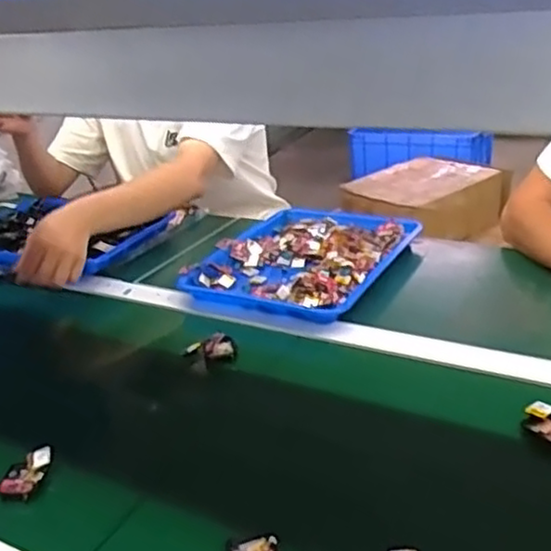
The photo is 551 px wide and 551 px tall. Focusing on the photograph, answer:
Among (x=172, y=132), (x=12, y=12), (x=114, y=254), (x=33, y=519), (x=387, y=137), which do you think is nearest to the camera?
(x=12, y=12)

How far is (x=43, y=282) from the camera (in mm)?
894

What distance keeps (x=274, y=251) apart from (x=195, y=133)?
0.263 metres

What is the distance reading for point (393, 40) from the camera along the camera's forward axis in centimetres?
24.4

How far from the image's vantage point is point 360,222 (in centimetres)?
104.5

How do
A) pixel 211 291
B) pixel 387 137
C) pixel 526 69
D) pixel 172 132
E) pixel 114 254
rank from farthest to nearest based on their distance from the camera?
1. pixel 387 137
2. pixel 172 132
3. pixel 114 254
4. pixel 211 291
5. pixel 526 69

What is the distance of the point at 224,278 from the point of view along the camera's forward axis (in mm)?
928

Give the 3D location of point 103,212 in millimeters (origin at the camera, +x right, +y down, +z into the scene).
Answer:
(-232, -84, 936)

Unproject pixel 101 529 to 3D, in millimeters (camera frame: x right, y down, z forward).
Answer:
(-144, 210, 571)

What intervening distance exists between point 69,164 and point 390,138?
168.8 centimetres

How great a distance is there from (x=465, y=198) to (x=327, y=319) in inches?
65.51

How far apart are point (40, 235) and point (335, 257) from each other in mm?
380

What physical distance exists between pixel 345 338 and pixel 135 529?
0.348 m

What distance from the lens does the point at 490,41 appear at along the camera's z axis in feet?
0.777

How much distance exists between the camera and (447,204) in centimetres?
229.7

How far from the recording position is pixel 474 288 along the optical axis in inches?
35.51

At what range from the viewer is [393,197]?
2382mm

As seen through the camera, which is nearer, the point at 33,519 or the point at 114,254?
the point at 33,519

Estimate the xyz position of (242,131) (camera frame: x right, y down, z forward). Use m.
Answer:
(-0.057, -0.246, 1.195)

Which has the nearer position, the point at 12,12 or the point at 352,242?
the point at 12,12

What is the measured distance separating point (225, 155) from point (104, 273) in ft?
0.957

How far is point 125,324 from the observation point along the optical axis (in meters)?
1.028

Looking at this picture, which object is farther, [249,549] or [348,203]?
[348,203]
